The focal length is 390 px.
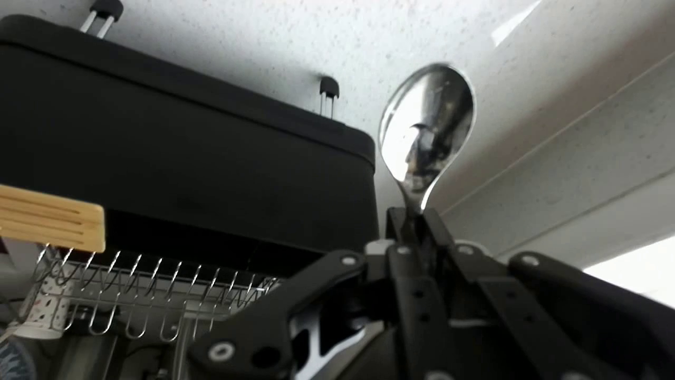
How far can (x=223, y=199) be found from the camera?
0.251 m

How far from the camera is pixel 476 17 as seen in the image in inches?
12.98

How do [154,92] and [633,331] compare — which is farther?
[154,92]

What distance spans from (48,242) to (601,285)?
0.290 meters

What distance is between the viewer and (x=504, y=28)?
339mm

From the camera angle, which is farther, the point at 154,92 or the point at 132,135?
the point at 154,92

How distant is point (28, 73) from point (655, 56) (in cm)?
50.7

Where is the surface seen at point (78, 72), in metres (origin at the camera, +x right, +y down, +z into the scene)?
(-0.173, -0.078, 0.255)

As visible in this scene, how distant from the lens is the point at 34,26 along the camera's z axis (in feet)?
0.840

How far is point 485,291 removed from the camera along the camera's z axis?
0.322 feet

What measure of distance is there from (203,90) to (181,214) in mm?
106

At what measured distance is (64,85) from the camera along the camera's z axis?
0.245 meters

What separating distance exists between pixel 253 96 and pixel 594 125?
0.354 m

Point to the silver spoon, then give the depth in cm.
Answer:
(428, 119), 17.0 cm

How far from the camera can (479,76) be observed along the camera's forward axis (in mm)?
384

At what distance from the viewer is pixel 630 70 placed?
1.242ft

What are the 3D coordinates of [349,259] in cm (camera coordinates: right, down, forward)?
(0.3, 2.1, 12.0)

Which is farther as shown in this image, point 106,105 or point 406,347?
point 106,105
